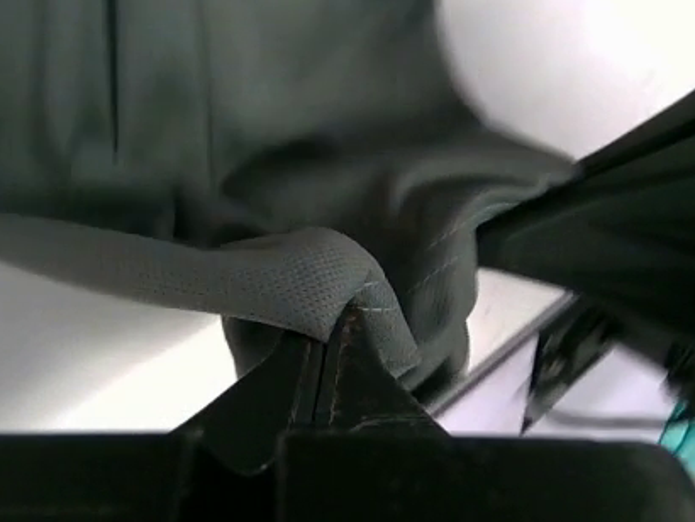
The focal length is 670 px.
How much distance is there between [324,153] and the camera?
23.0 centimetres

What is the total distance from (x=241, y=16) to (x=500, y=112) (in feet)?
0.545

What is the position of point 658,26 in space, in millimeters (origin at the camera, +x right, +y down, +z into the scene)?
(191, -144, 399)

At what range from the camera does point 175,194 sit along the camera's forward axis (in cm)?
20.7

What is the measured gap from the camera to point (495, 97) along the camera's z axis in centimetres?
32.4

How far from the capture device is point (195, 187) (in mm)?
208

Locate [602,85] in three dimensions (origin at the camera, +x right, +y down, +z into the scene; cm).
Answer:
(15.1, -10.4, 38.8)

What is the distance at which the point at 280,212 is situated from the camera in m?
0.207

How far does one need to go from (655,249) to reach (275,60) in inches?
5.23

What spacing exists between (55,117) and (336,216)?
86mm

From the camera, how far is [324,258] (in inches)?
5.64

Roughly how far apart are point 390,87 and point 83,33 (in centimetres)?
11.5

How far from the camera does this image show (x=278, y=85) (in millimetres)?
226

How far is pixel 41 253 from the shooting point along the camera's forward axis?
181mm

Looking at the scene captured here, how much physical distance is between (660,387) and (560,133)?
0.524m

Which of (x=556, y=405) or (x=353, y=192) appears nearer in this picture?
(x=353, y=192)

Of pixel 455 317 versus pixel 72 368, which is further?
pixel 72 368

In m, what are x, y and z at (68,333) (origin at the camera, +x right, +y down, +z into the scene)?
(-0.094, 0.024, 0.226)

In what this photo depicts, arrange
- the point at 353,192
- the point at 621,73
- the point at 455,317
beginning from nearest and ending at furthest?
the point at 455,317
the point at 353,192
the point at 621,73

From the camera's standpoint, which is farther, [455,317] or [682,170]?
[455,317]

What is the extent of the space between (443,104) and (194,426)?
213 millimetres

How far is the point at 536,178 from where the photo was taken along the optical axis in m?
0.184

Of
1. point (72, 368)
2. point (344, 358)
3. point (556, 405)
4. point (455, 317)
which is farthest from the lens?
point (556, 405)
